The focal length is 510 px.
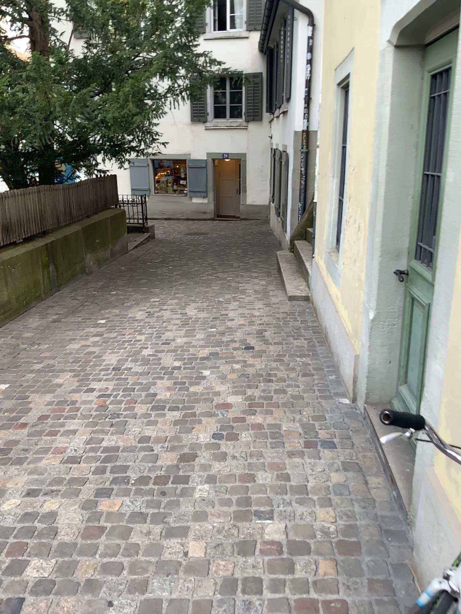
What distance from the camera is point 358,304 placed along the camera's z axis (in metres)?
3.38

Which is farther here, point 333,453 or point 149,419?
point 149,419

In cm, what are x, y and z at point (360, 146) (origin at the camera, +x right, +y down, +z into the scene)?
(83, -98, 324)

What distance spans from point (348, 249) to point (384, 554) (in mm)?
2087

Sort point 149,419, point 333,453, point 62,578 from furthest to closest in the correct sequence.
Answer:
point 149,419 > point 333,453 > point 62,578

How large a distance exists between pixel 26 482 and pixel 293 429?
151cm

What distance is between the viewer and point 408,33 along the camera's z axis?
241cm

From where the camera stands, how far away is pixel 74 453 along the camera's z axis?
2.91m

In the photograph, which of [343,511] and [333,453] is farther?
[333,453]

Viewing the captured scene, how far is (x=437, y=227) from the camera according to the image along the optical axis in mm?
2289

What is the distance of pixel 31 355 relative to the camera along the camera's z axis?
4645 millimetres

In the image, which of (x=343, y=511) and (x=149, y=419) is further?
(x=149, y=419)

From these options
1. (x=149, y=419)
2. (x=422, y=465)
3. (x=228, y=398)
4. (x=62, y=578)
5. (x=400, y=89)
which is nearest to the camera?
(x=422, y=465)

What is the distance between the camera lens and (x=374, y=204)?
9.43 feet

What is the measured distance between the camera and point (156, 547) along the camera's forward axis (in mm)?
2154

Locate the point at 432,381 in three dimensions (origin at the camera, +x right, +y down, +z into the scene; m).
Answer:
(0.79, 0.32, 1.99)

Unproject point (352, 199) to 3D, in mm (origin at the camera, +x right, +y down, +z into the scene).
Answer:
(834, -684, 3443)

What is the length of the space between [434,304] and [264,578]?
4.11 ft

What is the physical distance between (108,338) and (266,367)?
69.1 inches

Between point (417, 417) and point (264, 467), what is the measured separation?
1.72 metres

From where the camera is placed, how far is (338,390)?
3.56 meters

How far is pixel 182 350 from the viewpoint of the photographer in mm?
4531

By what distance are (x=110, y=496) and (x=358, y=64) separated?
2860 mm
